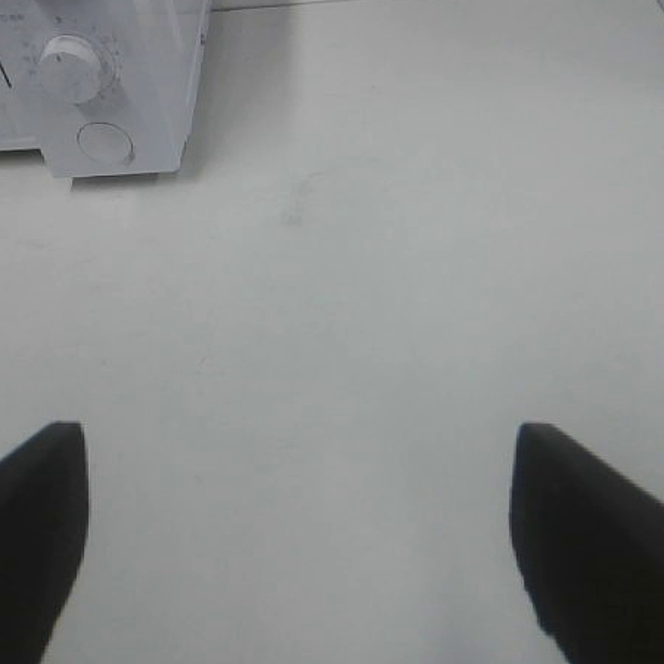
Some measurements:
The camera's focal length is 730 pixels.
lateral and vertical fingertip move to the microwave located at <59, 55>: left by 5.3 inches; up by 1.6 inches
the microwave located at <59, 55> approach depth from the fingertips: 13.9 inches
